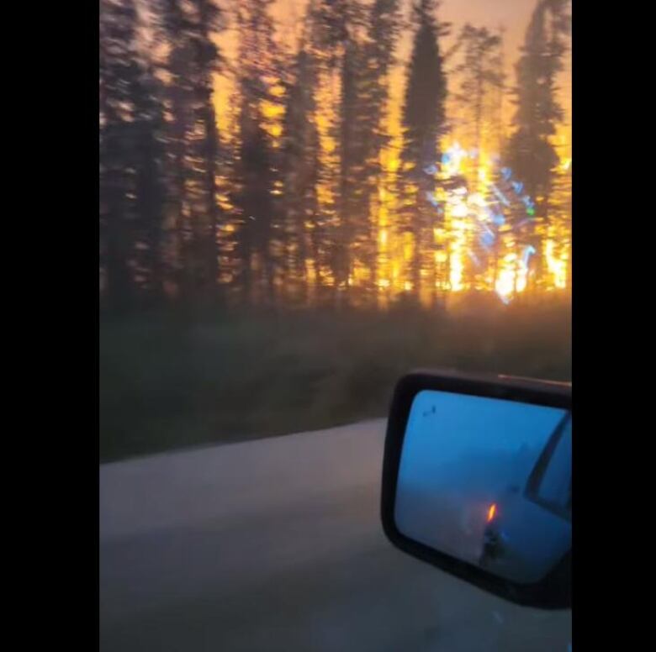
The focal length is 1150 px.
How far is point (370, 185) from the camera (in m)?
1.085
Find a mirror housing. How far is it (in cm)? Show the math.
Position in the image: (443, 558)
Edge pixels: (441, 371), (526, 605)
Size in pixels = √((526 - 441)² + (605 - 371)²) = 249 px
Actual size ≈ 22.0 cm
Depth = focal length · actual size / size in pixels = 1150 · 22.0 / 249 = 101.6 cm
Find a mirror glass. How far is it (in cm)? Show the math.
Position in the image: (487, 482)
Edge pixels: (413, 402), (559, 559)
Size in pixels = √((559 - 413)² + (559 - 402)²) = 214 px
Actual size ≈ 19.0 cm
Depth = focal length · actual size / size in pixels = 1150 · 19.0 / 214 = 102.1 cm
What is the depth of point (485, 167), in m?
1.138
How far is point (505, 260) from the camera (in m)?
1.154
